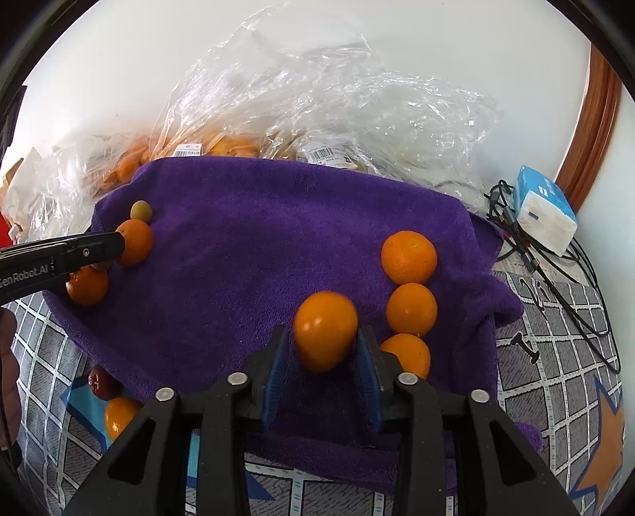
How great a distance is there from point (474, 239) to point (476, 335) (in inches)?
3.07

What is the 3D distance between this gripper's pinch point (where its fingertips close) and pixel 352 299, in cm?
3.6

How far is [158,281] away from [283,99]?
9.87 inches

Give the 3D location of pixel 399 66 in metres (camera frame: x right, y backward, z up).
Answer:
(0.101, -0.224, 0.266)

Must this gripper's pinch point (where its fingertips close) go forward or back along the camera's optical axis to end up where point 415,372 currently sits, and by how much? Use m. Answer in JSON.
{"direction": "back", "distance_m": 0.027}

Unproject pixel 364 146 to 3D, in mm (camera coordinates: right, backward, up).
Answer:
(42, -220, 124)

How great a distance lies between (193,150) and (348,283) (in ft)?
0.777

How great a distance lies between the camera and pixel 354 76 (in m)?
0.222

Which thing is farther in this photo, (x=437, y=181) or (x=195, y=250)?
(x=437, y=181)

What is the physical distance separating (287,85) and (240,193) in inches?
6.25

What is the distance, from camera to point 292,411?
0.363 feet

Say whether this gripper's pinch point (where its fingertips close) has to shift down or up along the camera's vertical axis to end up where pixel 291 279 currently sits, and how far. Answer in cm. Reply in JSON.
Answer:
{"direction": "up", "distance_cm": 3.0}

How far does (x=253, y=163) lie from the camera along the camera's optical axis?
0.209 metres

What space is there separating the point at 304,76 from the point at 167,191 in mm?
210

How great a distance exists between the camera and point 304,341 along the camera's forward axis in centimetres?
11.3

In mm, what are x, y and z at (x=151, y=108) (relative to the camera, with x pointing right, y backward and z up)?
(-290, -270, 274)

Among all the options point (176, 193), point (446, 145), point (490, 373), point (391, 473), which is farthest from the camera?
point (446, 145)

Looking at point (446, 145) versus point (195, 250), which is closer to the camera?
point (195, 250)

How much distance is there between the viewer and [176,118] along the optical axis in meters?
0.245

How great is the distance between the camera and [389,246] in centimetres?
15.9

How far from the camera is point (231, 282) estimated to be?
0.521 feet

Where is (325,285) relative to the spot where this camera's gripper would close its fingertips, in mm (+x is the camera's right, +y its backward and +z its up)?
(1, -32, 27)

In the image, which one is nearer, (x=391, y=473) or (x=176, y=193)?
(x=391, y=473)

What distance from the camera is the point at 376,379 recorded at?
0.077 metres

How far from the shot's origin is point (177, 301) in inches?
5.71

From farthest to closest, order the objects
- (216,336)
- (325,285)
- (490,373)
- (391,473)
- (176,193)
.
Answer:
(176,193), (325,285), (216,336), (490,373), (391,473)

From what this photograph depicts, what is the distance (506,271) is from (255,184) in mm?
252
